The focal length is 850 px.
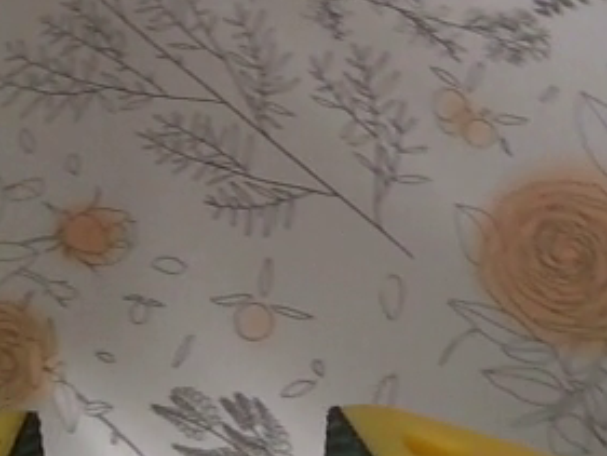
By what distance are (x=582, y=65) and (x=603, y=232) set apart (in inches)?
1.83

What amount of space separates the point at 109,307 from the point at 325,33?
96mm

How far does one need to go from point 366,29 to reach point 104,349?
0.112 meters

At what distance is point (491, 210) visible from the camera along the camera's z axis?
0.220 m

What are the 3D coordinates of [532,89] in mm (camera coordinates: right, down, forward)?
(60, -37, 231)

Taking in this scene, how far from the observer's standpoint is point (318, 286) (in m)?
0.214

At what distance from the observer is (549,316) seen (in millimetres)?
212

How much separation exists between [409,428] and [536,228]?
14.0cm

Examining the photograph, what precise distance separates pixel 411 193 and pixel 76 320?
9.1 cm

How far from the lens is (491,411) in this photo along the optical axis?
0.205 meters

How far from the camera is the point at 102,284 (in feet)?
0.701

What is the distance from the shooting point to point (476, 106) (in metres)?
0.230

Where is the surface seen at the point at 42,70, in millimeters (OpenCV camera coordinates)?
(-75, -45, 234)

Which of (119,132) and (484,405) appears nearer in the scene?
(484,405)

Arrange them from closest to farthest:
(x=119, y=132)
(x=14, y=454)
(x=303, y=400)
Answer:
1. (x=14, y=454)
2. (x=303, y=400)
3. (x=119, y=132)

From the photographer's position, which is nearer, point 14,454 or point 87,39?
point 14,454

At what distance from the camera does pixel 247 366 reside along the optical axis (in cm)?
20.8

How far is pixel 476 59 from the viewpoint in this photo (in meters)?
0.234

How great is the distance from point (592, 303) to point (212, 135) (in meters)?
0.102

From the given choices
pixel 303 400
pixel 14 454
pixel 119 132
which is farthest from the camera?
pixel 119 132

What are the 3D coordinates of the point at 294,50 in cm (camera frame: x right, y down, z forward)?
(-0.3, -5.0, 23.6)

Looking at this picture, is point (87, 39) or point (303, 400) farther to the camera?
point (87, 39)

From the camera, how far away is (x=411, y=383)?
8.13 inches
